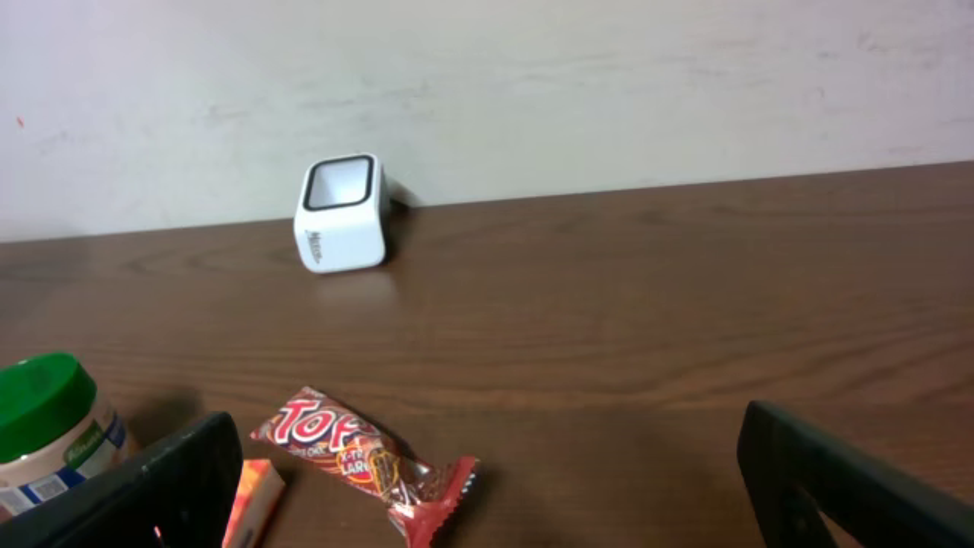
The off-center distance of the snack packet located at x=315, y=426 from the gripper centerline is 9.9 centimetres left.
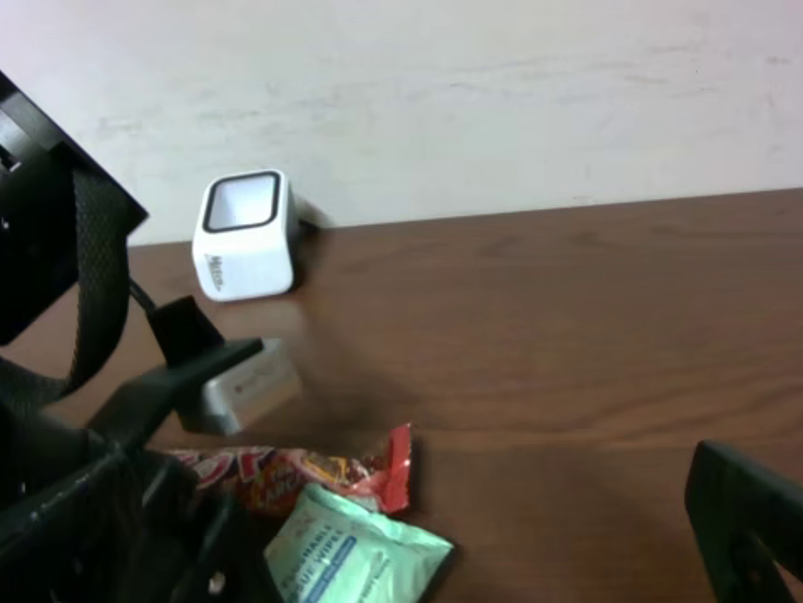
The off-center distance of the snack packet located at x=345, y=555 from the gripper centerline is 2.6 centimetres left.
